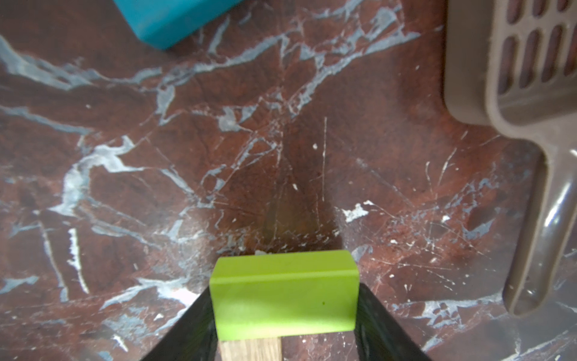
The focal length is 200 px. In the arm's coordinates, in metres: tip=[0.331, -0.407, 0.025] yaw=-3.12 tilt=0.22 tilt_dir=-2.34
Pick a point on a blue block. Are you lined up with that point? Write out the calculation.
Blue block: at (163, 21)
Going straight down, the gripper lands at: (287, 294)
Offset right in the picture ≈ -0.034 m
Offset up in the picture ≈ 0.100 m
Picture right, in the arm's axes = (cos(yaw), sin(yaw)) = (cos(-3.12), sin(-3.12)) = (-1.000, -0.022)
Picture up, in the arm's axes = (-sin(yaw), cos(yaw)) = (0.022, -1.000)
Move = offset right * picture right + offset up * picture up = -0.034 * (-1.000, -0.022) + 0.100 * (0.022, -1.000) = (0.036, -0.099) m
Goal = tip + move = (0.331, -0.407) + (0.036, -0.099) = (0.367, -0.506) m
Length of the move = sqrt(0.036^2 + (-0.099)^2) = 0.105 m
Lined up (within 0.02 m)? 0.105 >= 0.02, so no
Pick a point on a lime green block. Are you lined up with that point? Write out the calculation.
Lime green block: at (287, 294)
Going straight down, the gripper lands at: (287, 294)
Offset right in the picture ≈ -0.002 m
Offset up in the picture ≈ 0.011 m
Picture right, in the arm's axes = (cos(yaw), sin(yaw)) = (cos(-3.12), sin(-3.12)) = (-1.000, -0.022)
Picture up, in the arm's axes = (-sin(yaw), cos(yaw)) = (0.022, -1.000)
Move = offset right * picture right + offset up * picture up = -0.002 * (-1.000, -0.022) + 0.011 * (0.022, -1.000) = (0.002, -0.011) m
Goal = tip + move = (0.331, -0.407) + (0.002, -0.011) = (0.333, -0.418) m
Length of the move = sqrt(0.002^2 + (-0.011)^2) = 0.011 m
Lined up (within 0.02 m)? 0.011 < 0.02, so yes
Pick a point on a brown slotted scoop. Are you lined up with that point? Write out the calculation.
Brown slotted scoop: at (511, 44)
Going straight down, the gripper lands at: (287, 294)
Offset right in the picture ≈ 0.096 m
Offset up in the picture ≈ 0.101 m
Picture right, in the arm's axes = (cos(yaw), sin(yaw)) = (cos(-3.12), sin(-3.12)) = (-1.000, -0.022)
Picture up, in the arm's axes = (-sin(yaw), cos(yaw)) = (0.022, -1.000)
Move = offset right * picture right + offset up * picture up = 0.096 * (-1.000, -0.022) + 0.101 * (0.022, -1.000) = (-0.094, -0.103) m
Goal = tip + move = (0.331, -0.407) + (-0.094, -0.103) = (0.237, -0.510) m
Length of the move = sqrt((-0.094)^2 + (-0.103)^2) = 0.139 m
Lined up (within 0.02 m)? 0.139 >= 0.02, so no
